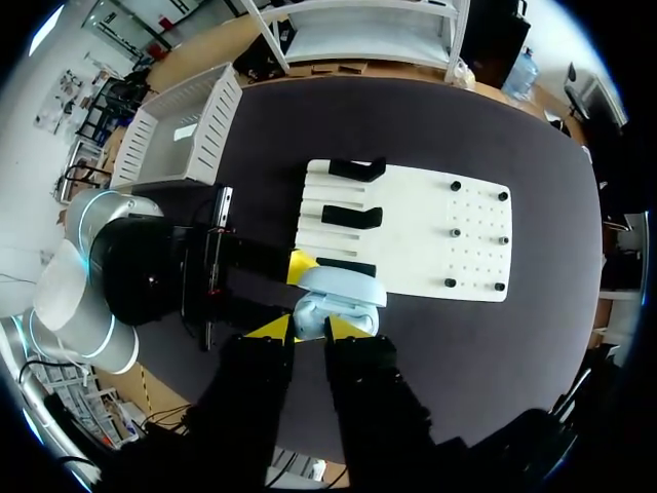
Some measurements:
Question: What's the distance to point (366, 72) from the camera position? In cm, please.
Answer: 108.0 cm

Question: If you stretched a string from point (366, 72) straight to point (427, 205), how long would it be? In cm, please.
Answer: 136.0 cm

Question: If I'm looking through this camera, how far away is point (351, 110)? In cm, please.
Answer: 28.7 cm

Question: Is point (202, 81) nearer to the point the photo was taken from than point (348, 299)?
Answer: No

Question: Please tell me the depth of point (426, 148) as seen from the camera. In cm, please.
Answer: 25.4 cm

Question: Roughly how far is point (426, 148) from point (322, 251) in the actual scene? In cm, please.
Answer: 20.2 cm

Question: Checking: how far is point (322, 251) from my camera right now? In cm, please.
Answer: 26.7 cm

